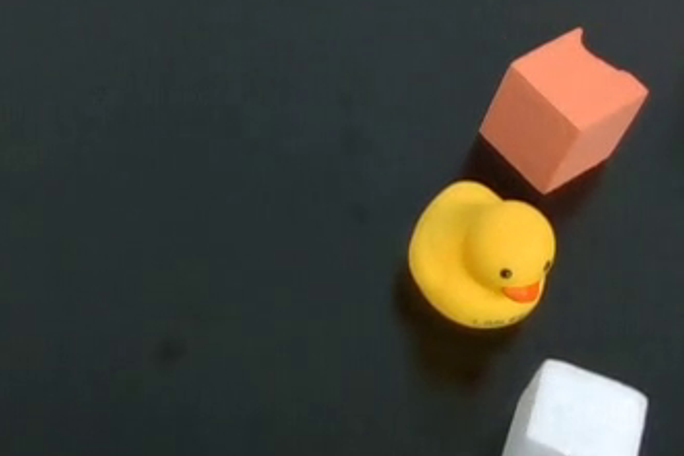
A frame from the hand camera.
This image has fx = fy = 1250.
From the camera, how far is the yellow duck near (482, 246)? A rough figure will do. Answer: It's roughly 0.44 m from the lens.
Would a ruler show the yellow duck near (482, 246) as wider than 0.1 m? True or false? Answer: false
